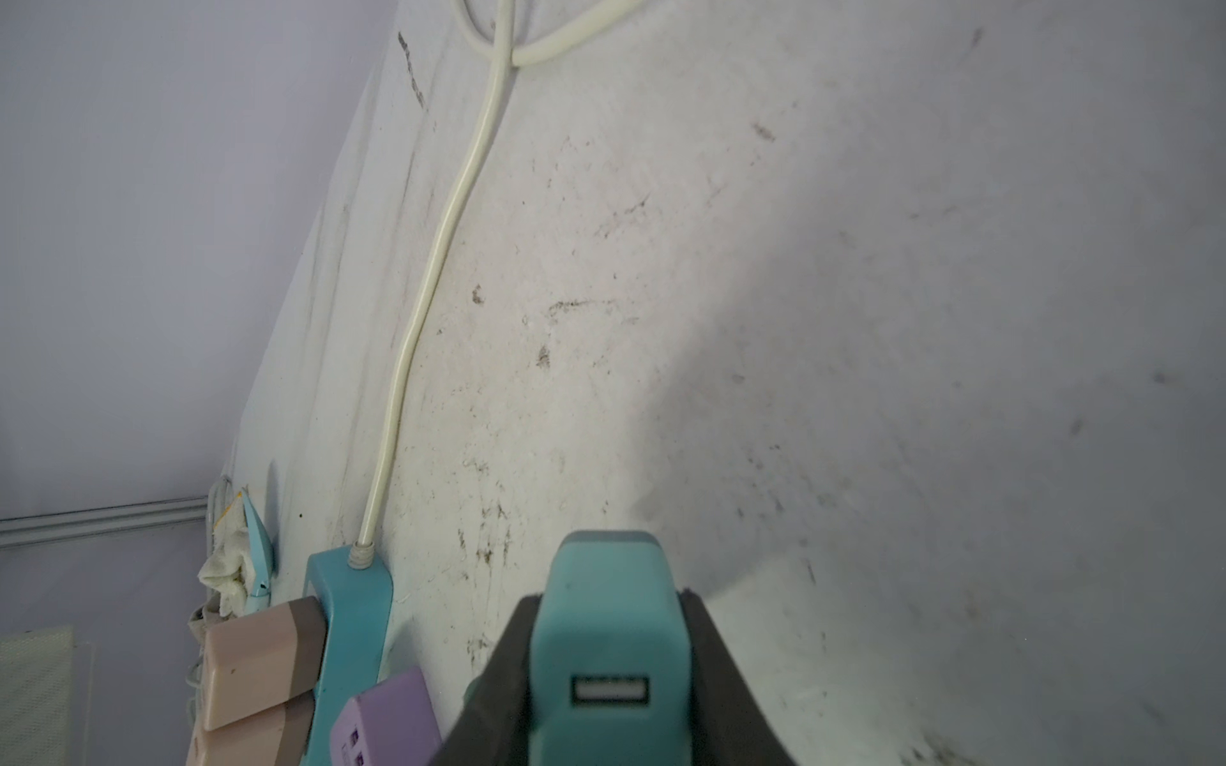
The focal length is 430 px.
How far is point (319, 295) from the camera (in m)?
0.362
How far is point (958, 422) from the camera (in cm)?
8.6
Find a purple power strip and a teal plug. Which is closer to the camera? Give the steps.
Purple power strip: at (385, 729), depth ≈ 19.7 cm
Teal plug: at (610, 636), depth ≈ 7.1 cm
Comparison: 7.1 < 19.7
Closer to the camera: teal plug
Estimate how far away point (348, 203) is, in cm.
32.5
